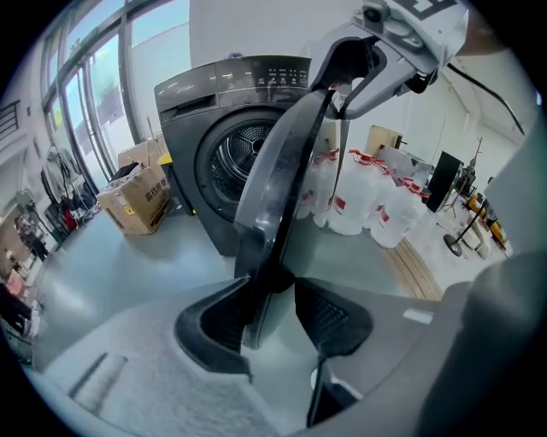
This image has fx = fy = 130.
> Find the depth of the spot at 199,180. Reply in plain English.
Roughly 421 mm from the viewpoint.
> How far from the camera would you say the spot at 190,131 is? Reply in plain English.
Estimated at 299 mm.
> I want to know how far the spot at 373,282 is from the spot at 166,281. Reply in plain English.
Looks like 1256 mm.
> How far does the camera sit from the spot at 231,258? Reply in plain English.
Depth: 760 mm.
> Depth of the spot at 167,175 from the viewer? Reply in plain English.
The spot at 167,175 sits about 748 mm away.
> What's the depth to the spot at 361,136? Reply in plain English.
The depth is 1112 mm.
